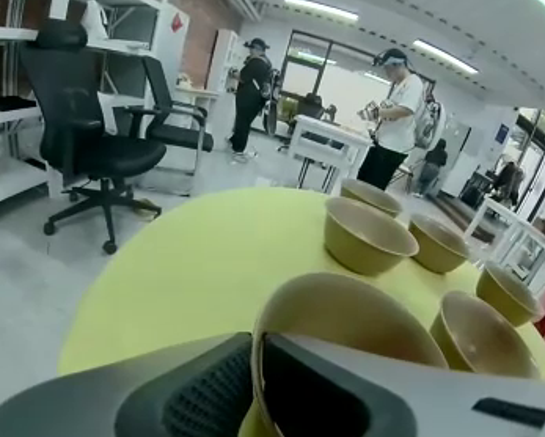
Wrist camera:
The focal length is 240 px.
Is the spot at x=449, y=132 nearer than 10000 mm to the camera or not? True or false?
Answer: True
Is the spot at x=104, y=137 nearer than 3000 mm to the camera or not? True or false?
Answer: True
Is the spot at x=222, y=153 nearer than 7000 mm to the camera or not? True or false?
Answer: True
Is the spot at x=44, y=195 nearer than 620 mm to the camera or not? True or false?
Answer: False
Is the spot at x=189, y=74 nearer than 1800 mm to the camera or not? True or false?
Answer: False
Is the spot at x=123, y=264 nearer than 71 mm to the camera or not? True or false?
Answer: False
